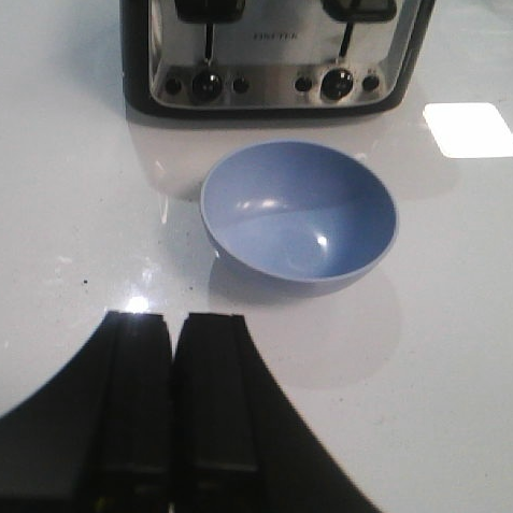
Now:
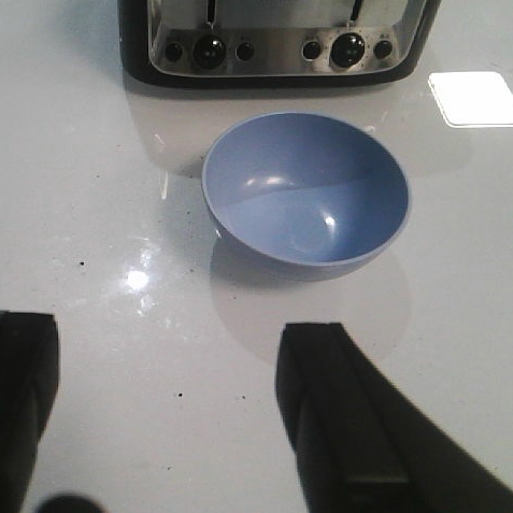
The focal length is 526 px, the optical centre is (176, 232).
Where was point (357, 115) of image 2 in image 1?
[349, 143]
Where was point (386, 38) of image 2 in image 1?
[373, 73]
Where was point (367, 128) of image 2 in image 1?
[358, 155]
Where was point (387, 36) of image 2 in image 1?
[374, 71]
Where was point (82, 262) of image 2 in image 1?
[85, 281]
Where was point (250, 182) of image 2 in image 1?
[246, 205]
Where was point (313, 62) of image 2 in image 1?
[305, 95]
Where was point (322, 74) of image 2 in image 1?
[313, 106]
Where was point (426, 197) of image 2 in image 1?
[414, 220]
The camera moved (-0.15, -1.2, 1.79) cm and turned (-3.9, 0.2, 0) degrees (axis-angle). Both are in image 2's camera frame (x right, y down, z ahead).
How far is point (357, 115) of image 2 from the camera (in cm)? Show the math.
Match in image 1: (349, 143)
Lens distortion: small
Corrected for the turn = (349, 143) rotated by (3.9, -0.2, 0) degrees = (349, 106)
Parallax in y = 106 − 115 = -9 px, too small to triangulate
Depth by eye ≈ 46.7 cm
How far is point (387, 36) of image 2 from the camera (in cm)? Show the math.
Match in image 1: (374, 71)
Lens distortion: small
Corrected for the turn = (374, 71) rotated by (3.9, -0.2, 0) degrees = (377, 31)
Parallax in x = 377 − 387 = -10 px
Pixels from centre = 377 − 176 = 201 px
Depth = (focal length × move right − pixels from centre × move ahead) / parallax = (526 × (-0.15) − 201 × 1.79) / (-10) = (-78.9 − 359.79) / (-10) = -438.69 / (-10) = 43.9 cm
